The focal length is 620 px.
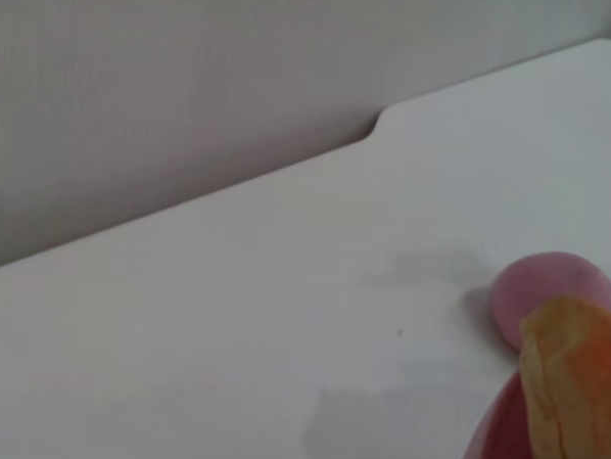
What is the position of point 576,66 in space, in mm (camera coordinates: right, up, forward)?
(269, 162, 627)

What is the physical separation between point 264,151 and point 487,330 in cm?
18.7

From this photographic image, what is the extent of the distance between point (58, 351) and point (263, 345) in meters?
0.093

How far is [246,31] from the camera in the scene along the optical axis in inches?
13.58

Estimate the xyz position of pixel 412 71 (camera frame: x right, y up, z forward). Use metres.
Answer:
(0.083, 0.123, 0.486)

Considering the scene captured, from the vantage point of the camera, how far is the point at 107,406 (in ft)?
0.872

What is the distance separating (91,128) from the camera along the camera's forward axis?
0.318 metres

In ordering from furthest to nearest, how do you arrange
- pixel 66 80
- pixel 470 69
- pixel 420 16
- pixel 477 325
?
pixel 470 69
pixel 420 16
pixel 477 325
pixel 66 80

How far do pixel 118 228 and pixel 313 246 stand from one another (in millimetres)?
110

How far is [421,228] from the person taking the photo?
0.395 m

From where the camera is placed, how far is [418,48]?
0.471 metres

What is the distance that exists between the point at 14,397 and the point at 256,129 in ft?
0.714

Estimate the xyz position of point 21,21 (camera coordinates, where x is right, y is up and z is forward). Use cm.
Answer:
(-11.7, 8.6, 25.9)

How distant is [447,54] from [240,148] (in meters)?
0.205

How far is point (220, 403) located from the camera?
27.8 cm

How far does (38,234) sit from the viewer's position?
13.42 inches

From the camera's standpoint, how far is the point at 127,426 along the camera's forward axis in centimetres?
26.1

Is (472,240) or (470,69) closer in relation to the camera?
(472,240)

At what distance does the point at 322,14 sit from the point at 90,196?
17.4 centimetres

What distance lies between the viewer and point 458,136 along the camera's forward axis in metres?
0.485

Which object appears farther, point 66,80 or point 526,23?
point 526,23

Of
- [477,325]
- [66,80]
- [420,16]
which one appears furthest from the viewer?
[420,16]

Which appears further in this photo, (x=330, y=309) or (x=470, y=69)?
(x=470, y=69)
